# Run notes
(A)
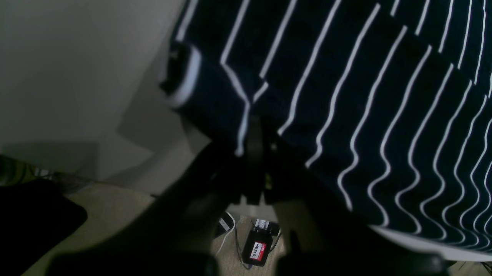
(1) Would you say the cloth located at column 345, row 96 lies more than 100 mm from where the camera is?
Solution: yes
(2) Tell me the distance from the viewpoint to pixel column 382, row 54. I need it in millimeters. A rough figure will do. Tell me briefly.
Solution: Depth: 152 mm.
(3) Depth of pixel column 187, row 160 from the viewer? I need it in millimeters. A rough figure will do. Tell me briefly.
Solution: Depth: 128 mm.
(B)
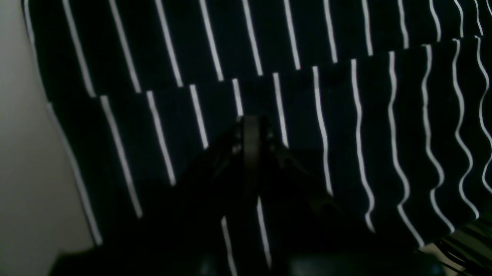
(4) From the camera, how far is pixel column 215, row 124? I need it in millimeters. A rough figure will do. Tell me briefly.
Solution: Somewhere near 143 mm.
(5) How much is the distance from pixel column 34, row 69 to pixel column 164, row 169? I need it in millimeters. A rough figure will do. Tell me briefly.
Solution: About 98 mm, straight-line.
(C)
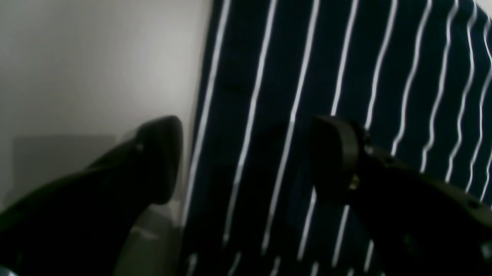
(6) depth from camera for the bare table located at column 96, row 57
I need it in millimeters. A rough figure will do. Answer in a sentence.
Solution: I'd say 100 mm.
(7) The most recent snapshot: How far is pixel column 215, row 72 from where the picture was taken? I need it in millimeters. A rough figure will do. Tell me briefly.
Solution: Close to 118 mm.
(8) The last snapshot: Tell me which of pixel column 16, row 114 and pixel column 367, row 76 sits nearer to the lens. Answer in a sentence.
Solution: The closer one is pixel column 16, row 114.
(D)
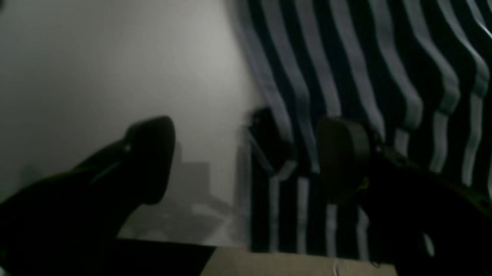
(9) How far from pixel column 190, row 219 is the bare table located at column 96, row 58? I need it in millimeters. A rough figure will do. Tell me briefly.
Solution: ~183 mm
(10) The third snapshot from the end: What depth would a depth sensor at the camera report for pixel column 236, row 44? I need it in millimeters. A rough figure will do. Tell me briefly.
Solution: 138 mm from the camera.
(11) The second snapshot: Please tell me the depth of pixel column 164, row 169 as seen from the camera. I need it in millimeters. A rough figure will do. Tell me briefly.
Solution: Roughly 143 mm from the viewpoint.
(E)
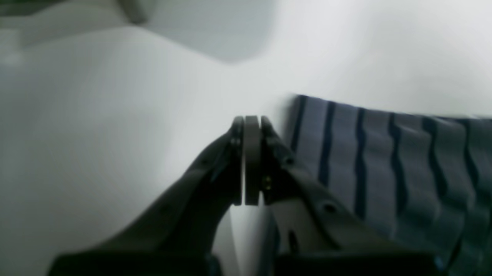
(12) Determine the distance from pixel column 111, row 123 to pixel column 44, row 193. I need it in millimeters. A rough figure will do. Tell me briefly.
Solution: approx 77 mm
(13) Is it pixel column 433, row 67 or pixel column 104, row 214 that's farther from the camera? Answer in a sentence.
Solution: That would be pixel column 433, row 67.
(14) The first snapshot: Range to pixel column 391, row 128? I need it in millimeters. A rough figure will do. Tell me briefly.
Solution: 169 mm or so.
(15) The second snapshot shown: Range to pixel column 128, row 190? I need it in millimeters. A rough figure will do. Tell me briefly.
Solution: Roughly 143 mm from the viewpoint.
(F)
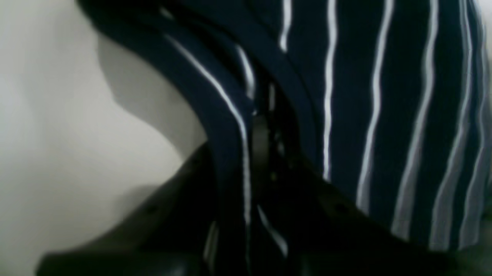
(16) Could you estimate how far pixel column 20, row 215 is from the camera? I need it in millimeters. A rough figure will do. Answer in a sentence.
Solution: That's 117 mm.
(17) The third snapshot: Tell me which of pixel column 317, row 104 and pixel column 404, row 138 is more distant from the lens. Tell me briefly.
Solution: Farther: pixel column 404, row 138
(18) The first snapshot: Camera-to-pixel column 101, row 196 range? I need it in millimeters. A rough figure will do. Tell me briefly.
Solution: Around 765 mm.
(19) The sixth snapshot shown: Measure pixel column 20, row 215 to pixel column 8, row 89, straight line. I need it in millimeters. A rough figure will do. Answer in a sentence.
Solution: That's roughly 71 mm.
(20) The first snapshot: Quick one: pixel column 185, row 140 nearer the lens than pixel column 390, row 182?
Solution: yes
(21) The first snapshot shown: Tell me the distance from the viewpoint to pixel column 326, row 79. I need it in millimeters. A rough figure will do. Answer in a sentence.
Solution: Pixel column 326, row 79 sits about 144 mm away.
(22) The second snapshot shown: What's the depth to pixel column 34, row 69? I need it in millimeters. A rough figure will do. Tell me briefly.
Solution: Depth: 125 mm.
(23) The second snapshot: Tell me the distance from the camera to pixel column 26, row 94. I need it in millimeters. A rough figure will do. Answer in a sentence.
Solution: The camera is 127 mm from pixel column 26, row 94.
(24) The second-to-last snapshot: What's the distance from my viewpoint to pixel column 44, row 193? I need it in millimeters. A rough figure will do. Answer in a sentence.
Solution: I'd estimate 171 mm.
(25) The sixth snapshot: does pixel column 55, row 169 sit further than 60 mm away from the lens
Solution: yes
